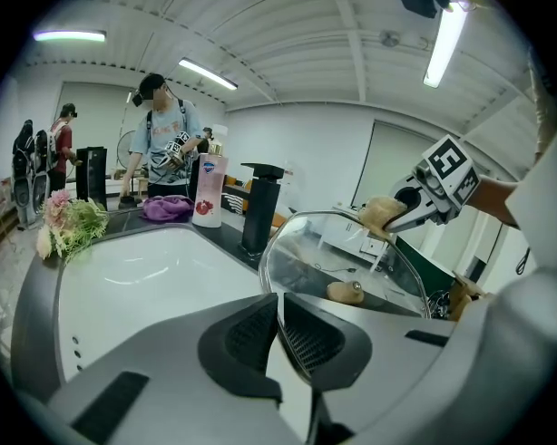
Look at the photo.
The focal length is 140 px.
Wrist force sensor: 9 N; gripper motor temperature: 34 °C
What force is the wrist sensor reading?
The wrist force sensor reads 9 N.
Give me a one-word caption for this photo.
Washbasin
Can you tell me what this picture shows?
A gripper's view of a white basin with a black faucet, a pump bottle, flowers and a purple cloth around it, with people standing in the room behind.
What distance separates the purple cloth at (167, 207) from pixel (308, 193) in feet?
8.9
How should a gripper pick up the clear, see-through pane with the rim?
Gently, by its rim.
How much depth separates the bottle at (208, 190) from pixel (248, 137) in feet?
10.0
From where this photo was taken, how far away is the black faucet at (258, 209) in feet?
0.8
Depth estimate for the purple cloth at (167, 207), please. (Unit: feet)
1.0
